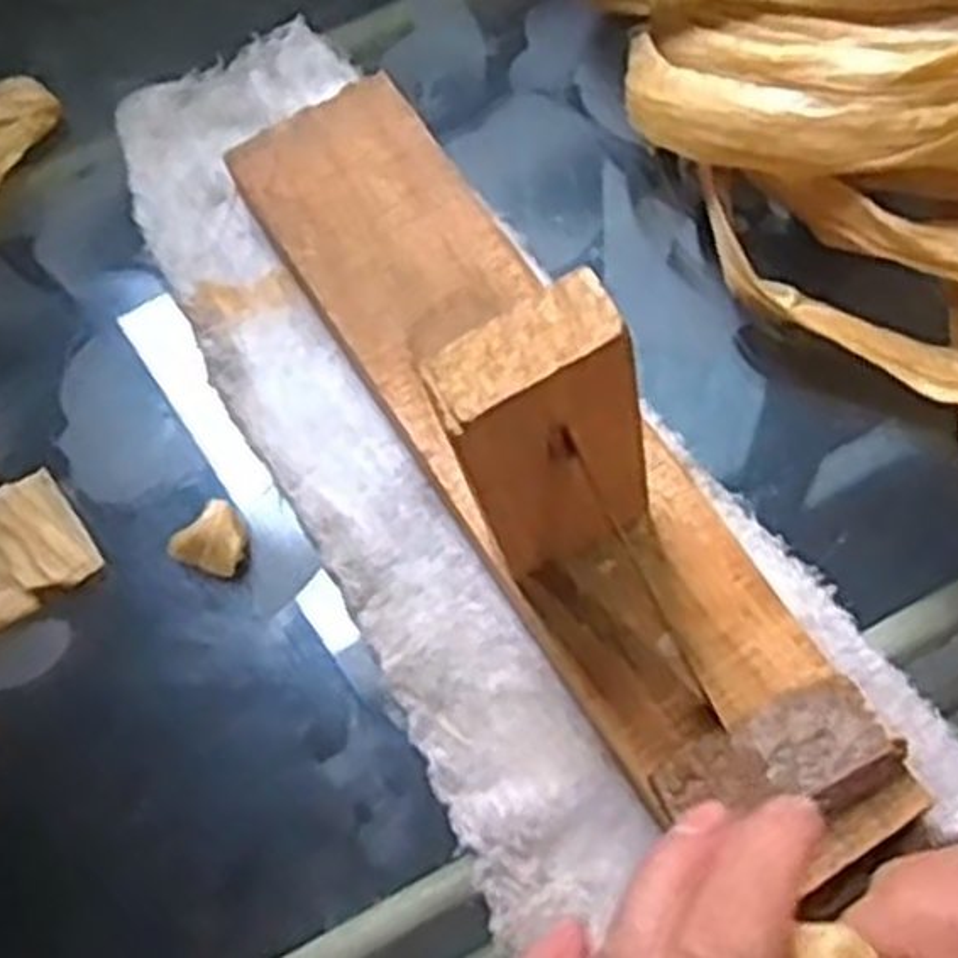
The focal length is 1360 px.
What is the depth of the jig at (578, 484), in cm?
34.5
